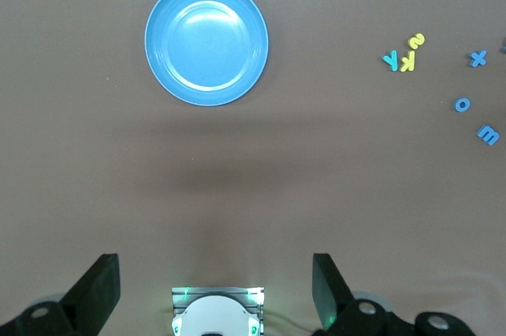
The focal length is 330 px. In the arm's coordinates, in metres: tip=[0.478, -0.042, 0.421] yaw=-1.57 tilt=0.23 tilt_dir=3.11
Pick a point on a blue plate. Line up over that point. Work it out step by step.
Blue plate: pixel (206, 29)
Spot straight below the gripper: (233, 96)
Error right in the image: about -0.042 m
Error up in the image: about 0.109 m
Image right, in the arm's axes = (cos(yaw), sin(yaw)) = (cos(-1.57), sin(-1.57)) = (0.001, -1.000)
Image up, in the arm's axes = (-sin(yaw), cos(yaw)) = (1.000, 0.001)
Move = error right * image right + error up * image up = -0.042 * (0.001, -1.000) + 0.109 * (1.000, 0.001) = (0.109, 0.042) m
New position = tip + move = (0.478, -0.042) + (0.109, 0.042) = (0.587, 0.000) m
Length of the move = sqrt(0.109^2 + 0.042^2) = 0.117 m
Already lined up (within 0.02 m)? 0.117 >= 0.02, so no
